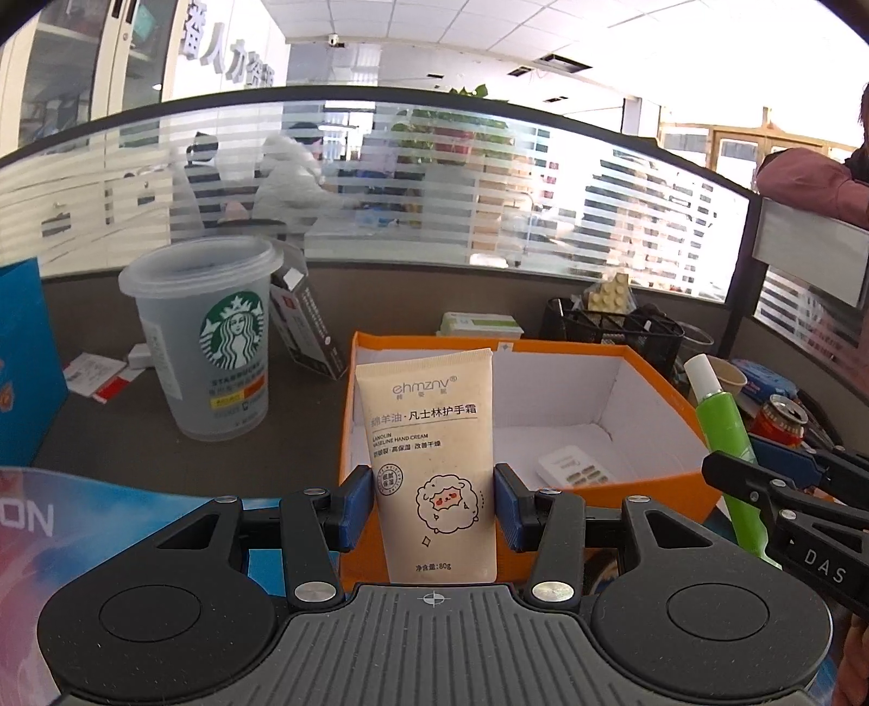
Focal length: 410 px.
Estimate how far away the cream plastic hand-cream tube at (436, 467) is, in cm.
14.5
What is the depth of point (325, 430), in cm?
40.1
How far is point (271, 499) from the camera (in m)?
0.31
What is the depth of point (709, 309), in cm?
59.4
